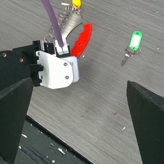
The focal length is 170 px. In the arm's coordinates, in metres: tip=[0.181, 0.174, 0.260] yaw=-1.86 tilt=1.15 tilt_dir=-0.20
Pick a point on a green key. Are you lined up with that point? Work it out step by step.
Green key: at (133, 40)
Where the gripper would land, going straight down: (102, 99)
Error right in the picture ≈ 0.076 m
Error up in the picture ≈ 0.133 m
Picture right, in the arm's axes = (cos(yaw), sin(yaw)) = (cos(-1.86), sin(-1.86)) = (-0.285, -0.958)
Picture up, in the arm's axes = (-sin(yaw), cos(yaw)) = (0.958, -0.285)
Move = error right · picture right + error up · picture up = 0.076 · (-0.285, -0.958) + 0.133 · (0.958, -0.285) = (0.106, -0.111) m
New position = tip + move = (0.181, 0.174) + (0.106, -0.111) = (0.287, 0.063) m
Length of the move = √(0.106² + (-0.111)²) = 0.153 m
Lined up (within 0.02 m)? 0.153 ≥ 0.02, so no
